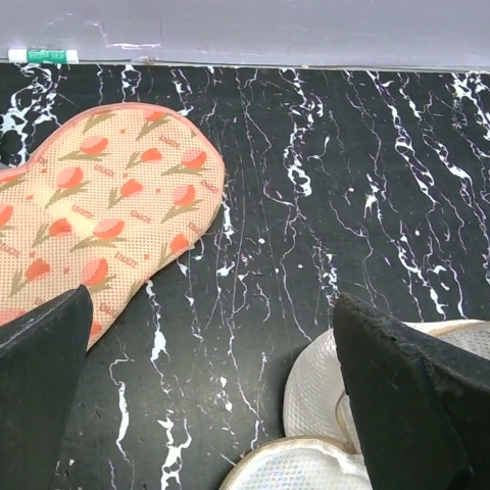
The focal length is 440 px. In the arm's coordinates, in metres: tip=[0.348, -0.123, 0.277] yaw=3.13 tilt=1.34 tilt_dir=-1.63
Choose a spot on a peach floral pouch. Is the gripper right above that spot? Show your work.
Peach floral pouch: at (66, 221)
Spot straight below the gripper: (161, 406)
Error right in the picture ~ -0.099 m
Error up in the picture ~ 0.157 m
Picture right, in the arm's axes = (cos(yaw), sin(yaw)) = (cos(3.13), sin(3.13)) = (-1.000, 0.012)
Picture up, in the arm's axes = (-sin(yaw), cos(yaw)) = (-0.012, -1.000)
Move = error right * picture right + error up * picture up = -0.099 * (-1.000, 0.012) + 0.157 * (-0.012, -1.000) = (0.097, -0.158) m
Goal = tip + move = (0.348, -0.123) + (0.097, -0.158) = (0.445, -0.281) m
Length of the move = sqrt(0.097**2 + (-0.158)**2) = 0.185 m
Lined up (within 0.02 m)? 0.185 >= 0.02, so no
